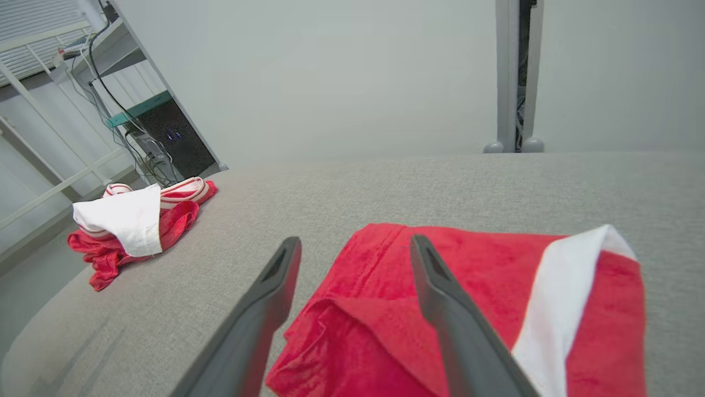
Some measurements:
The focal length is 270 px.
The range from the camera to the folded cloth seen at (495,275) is 14 centimetres.
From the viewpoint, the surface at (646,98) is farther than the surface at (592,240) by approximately 27 centimetres.
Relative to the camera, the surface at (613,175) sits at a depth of 23 centimetres.
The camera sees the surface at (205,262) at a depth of 30 centimetres.
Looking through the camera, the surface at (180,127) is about 149 centimetres away.
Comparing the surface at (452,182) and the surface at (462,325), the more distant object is the surface at (452,182).
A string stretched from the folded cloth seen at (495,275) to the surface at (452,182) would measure 16 centimetres.
